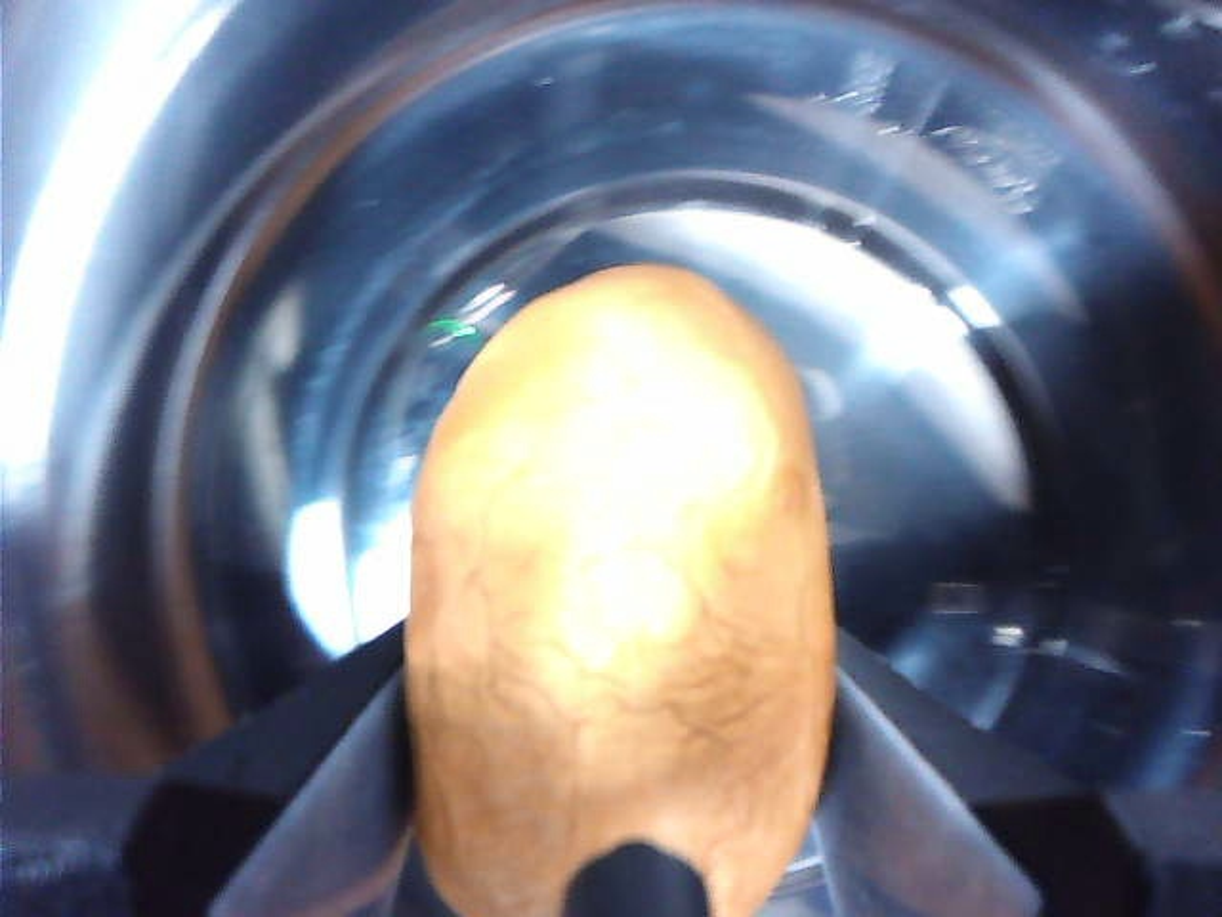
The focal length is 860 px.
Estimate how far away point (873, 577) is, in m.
0.173
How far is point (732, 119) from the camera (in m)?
0.153
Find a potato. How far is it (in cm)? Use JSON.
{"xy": [621, 639], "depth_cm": 7.8}
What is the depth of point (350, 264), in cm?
16.1
